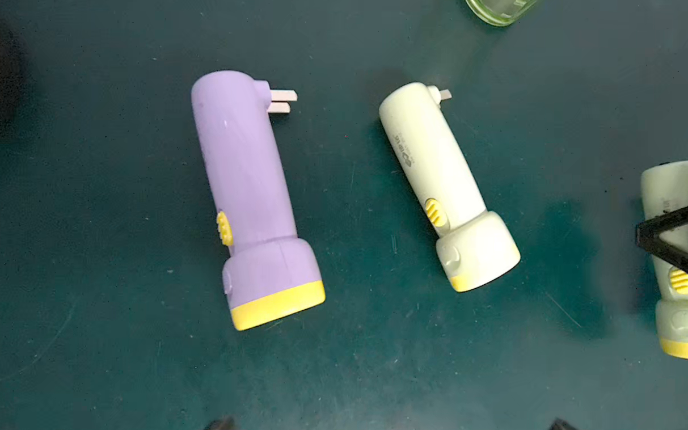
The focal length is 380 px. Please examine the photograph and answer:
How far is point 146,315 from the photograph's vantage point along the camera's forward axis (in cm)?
20.6

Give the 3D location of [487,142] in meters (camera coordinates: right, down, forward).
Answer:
(0.108, -0.050, 0.273)

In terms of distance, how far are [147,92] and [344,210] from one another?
0.123 metres

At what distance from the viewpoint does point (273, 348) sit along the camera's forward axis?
21.5 centimetres

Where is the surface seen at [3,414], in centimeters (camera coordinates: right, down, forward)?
(-14.8, 8.3, 18.7)

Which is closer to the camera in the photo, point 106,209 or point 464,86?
point 106,209

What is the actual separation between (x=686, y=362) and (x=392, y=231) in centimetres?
27.4

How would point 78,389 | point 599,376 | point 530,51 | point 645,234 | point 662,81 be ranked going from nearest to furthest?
point 78,389 < point 645,234 < point 599,376 < point 530,51 < point 662,81

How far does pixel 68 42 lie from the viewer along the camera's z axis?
22.4 centimetres

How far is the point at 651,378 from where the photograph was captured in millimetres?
265

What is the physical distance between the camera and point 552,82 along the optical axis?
0.981 feet

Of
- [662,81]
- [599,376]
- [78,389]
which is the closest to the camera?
[78,389]

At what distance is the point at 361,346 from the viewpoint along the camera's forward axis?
22.5 cm

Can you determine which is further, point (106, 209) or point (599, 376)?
point (599, 376)

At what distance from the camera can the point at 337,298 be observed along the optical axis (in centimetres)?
22.8

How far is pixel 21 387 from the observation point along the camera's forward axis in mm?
190

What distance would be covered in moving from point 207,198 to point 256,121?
2.00 inches

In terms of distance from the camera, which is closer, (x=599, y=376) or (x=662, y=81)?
(x=599, y=376)

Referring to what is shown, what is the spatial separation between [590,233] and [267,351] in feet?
0.826

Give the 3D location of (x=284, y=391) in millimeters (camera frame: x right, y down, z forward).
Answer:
(-31, 91, 211)

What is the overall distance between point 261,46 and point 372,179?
0.102 m

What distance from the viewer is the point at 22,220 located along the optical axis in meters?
0.204

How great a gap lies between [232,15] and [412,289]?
0.631 ft
